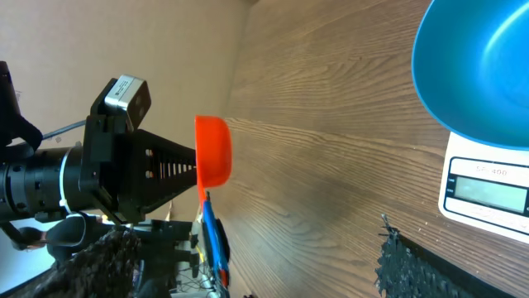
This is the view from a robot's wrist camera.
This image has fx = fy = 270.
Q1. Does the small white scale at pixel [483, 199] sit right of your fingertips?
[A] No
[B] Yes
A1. B

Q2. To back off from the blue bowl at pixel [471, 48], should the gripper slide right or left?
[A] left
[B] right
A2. A

